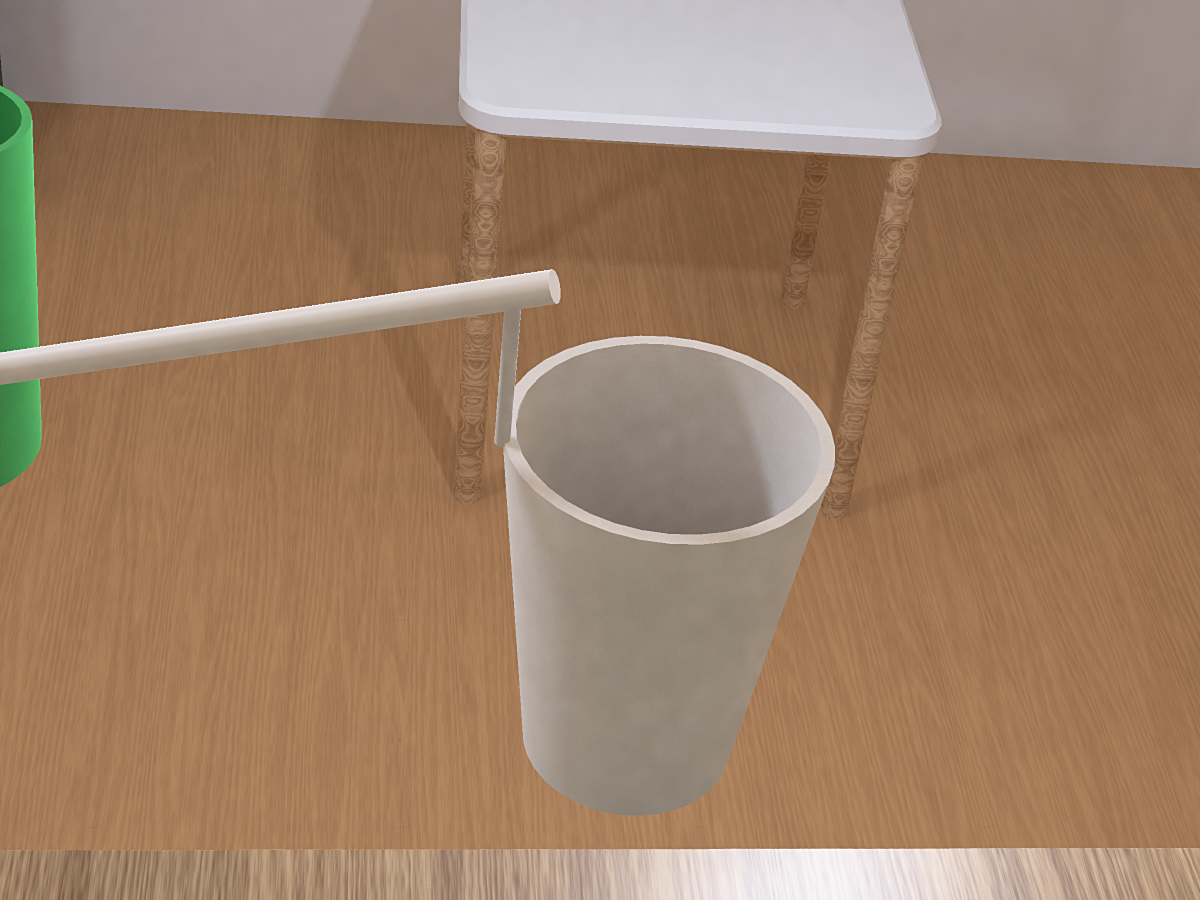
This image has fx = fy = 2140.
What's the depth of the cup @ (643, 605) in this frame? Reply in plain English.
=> Along the camera's viewing axis, the cup @ (643, 605) is 0.44 meters out.
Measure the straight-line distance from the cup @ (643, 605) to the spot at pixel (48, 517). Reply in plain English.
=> The distance from the cup @ (643, 605) to the spot at pixel (48, 517) is 1.75 meters.
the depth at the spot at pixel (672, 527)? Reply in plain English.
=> Measured from the camera, the spot at pixel (672, 527) is 0.50 meters away.
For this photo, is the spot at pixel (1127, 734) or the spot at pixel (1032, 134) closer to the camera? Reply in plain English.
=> Between the spot at pixel (1127, 734) and the spot at pixel (1032, 134), the one that comes first in depth is the spot at pixel (1127, 734).
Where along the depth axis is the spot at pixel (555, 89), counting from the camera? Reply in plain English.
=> The camera sees the spot at pixel (555, 89) at a depth of 1.92 meters.
